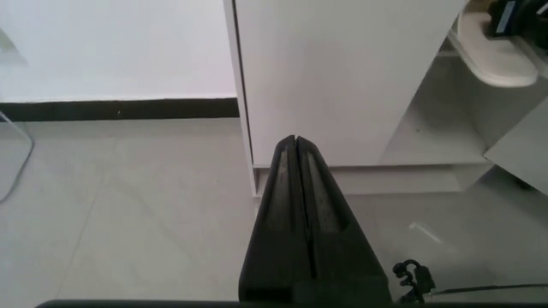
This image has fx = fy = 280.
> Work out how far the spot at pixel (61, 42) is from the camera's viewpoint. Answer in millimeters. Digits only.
662
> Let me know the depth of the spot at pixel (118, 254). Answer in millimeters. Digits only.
639
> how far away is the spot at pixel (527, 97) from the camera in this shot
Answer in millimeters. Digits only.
497
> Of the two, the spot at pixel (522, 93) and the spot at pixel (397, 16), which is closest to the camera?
spot at pixel (397, 16)
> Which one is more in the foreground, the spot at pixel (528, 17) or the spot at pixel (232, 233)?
spot at pixel (528, 17)
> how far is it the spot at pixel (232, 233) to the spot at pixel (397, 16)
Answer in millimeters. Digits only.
543
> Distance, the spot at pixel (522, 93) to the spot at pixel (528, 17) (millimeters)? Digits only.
211
